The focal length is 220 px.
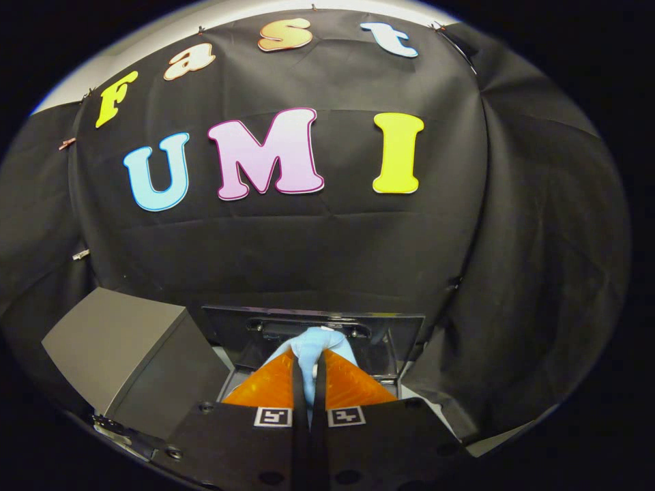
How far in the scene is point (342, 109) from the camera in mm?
540

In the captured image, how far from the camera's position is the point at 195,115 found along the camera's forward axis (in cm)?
50.5

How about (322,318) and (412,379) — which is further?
(412,379)

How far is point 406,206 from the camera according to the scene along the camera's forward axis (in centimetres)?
69.0

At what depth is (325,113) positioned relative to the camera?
1.790 ft

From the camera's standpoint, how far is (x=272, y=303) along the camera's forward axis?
2.825 ft

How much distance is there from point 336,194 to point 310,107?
1.090 feet

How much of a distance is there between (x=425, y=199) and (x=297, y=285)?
587 mm

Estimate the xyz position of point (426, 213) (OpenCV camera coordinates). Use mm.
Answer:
(343, -127, 702)

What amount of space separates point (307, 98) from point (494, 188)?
0.721 metres

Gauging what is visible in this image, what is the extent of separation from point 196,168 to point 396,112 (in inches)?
26.91

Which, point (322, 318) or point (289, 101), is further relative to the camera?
point (289, 101)

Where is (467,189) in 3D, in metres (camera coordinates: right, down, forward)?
(0.515, -0.234, 0.661)

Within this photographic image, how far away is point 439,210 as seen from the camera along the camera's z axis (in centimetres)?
69.5

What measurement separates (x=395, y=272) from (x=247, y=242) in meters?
0.556

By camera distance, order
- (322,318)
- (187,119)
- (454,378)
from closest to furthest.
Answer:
(322,318) → (187,119) → (454,378)

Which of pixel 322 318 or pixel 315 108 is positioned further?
pixel 315 108

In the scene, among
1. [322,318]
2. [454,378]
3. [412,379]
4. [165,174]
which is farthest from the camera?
[412,379]

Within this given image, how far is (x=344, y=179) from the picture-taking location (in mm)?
645

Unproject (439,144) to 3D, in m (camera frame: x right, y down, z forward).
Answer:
(0.381, -0.389, 0.590)

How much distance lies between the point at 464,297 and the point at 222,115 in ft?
3.926

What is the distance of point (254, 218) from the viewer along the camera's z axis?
0.695 metres

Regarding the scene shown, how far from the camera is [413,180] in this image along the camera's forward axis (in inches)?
25.60
